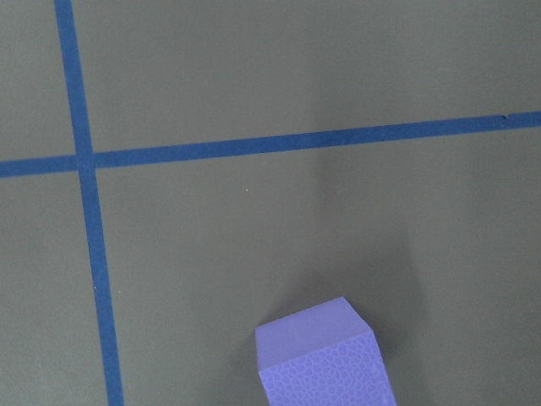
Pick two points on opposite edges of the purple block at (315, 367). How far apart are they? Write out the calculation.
Actual size ~ 6.1 cm
Endpoints: (262, 384), (378, 348)
Apparent size = sqrt((378 - 262)**2 + (384 - 348)**2) = 121 px
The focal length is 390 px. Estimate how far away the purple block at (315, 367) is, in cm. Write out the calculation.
Distance = focal length * actual size / apparent size = 390 * 6.1 / 121 = 19.7 cm
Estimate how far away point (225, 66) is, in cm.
24.2
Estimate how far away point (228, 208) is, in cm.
24.9
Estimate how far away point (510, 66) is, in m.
0.25
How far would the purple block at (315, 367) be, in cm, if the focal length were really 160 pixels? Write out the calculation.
Distance = focal length * actual size / apparent size = 160 * 6.1 / 121 = 8.1 cm
